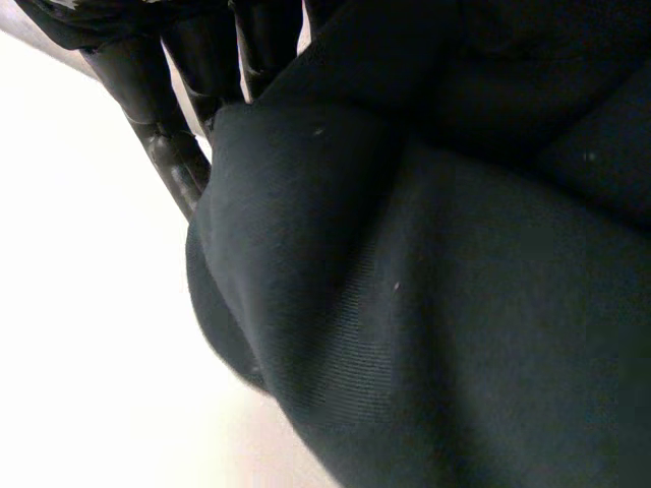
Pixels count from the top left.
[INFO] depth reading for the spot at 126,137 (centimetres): 48
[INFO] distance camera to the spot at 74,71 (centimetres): 50
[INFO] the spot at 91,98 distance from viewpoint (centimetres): 49
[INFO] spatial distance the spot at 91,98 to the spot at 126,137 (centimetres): 7
